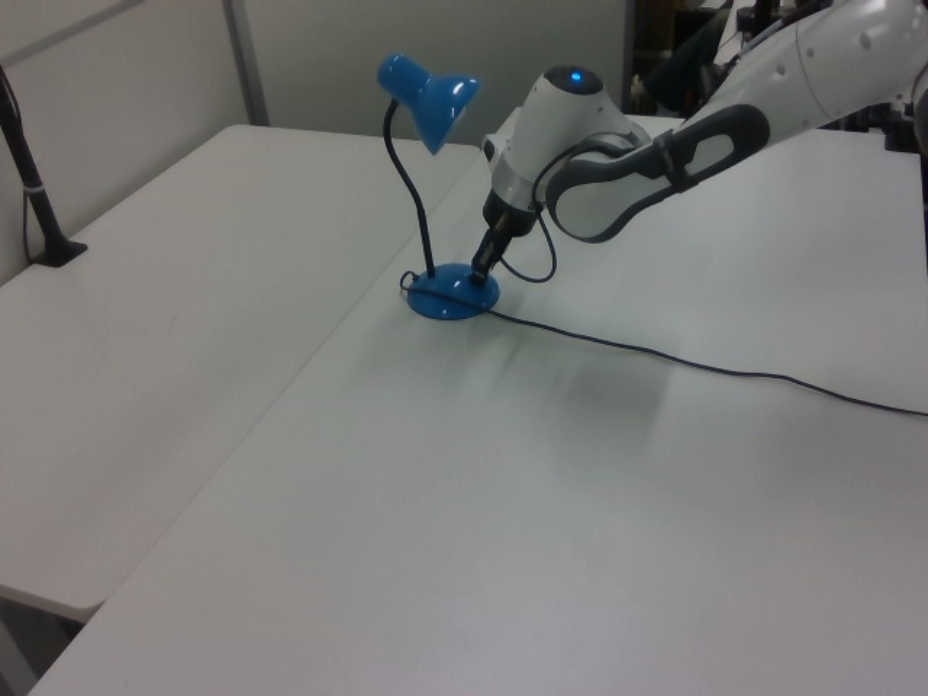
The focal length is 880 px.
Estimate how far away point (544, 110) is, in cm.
104.2
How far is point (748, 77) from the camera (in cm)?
91.4
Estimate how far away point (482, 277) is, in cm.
128.3
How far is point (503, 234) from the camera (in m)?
1.19
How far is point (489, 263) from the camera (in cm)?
120.0
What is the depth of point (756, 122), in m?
0.91
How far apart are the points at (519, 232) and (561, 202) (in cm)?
18.1
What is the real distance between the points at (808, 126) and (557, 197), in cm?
27.5
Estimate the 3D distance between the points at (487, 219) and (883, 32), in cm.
52.1
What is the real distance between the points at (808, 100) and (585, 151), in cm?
24.9
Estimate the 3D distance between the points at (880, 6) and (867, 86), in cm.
7.3
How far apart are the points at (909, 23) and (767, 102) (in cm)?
14.2
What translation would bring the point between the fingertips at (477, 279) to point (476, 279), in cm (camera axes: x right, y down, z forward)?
-0.2, 0.1, -1.6
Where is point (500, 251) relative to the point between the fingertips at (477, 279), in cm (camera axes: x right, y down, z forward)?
3.1, -3.3, -7.5
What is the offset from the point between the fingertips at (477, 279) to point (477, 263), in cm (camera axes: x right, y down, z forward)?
-0.2, -1.4, -9.9
